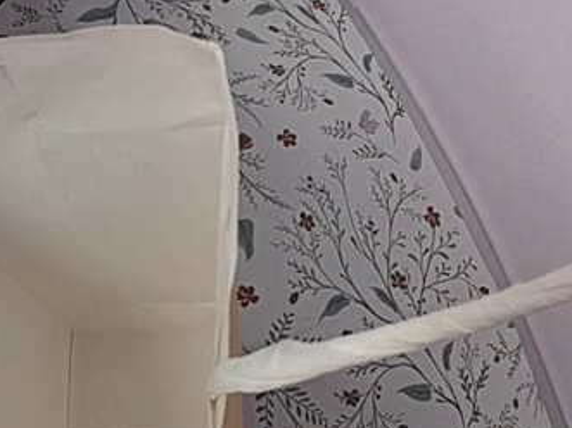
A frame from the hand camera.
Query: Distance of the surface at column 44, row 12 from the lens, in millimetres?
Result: 447 mm.
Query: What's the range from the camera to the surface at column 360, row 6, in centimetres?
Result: 59.8 cm.
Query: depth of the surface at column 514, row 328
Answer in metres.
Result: 0.503 m.
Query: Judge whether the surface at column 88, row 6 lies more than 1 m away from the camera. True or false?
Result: False.
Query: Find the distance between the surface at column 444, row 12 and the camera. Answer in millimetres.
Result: 514 mm.
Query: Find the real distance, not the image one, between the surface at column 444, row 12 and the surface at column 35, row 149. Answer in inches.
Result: 17.8 in.
